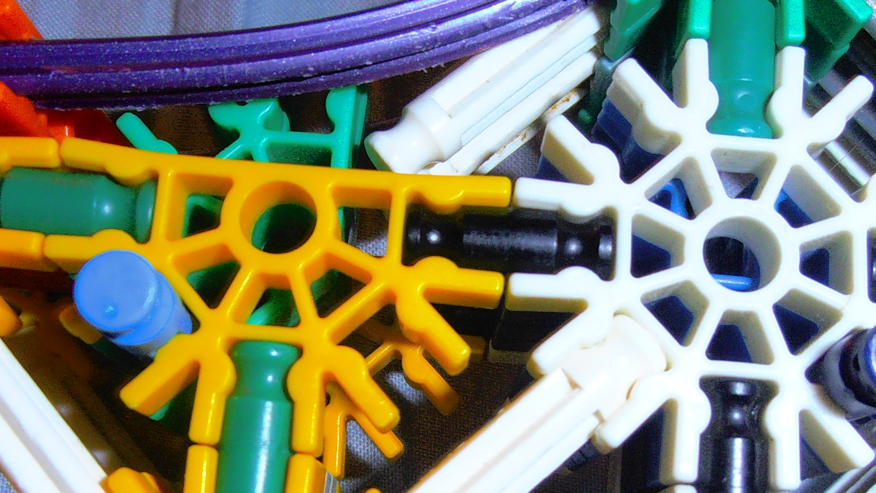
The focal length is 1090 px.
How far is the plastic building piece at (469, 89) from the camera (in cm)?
10.0
